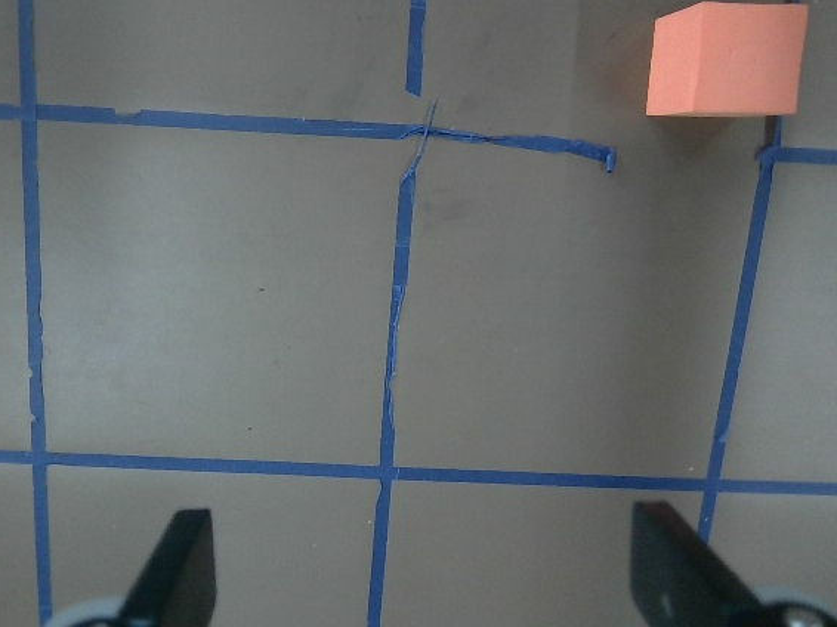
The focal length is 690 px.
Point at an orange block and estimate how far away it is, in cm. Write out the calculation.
Pixel: (726, 58)
Opposite edges: (725, 115), (728, 3)
Size in pixels = √((728 - 725)² + (115 - 3)²) = 112 px
Physical size ≈ 6.0 cm
Depth = focal length × physical size / size in pixels = 690 × 6.0 / 112 = 37.0 cm
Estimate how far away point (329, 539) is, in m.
0.495
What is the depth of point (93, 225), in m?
0.448
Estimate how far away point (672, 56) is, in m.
0.408
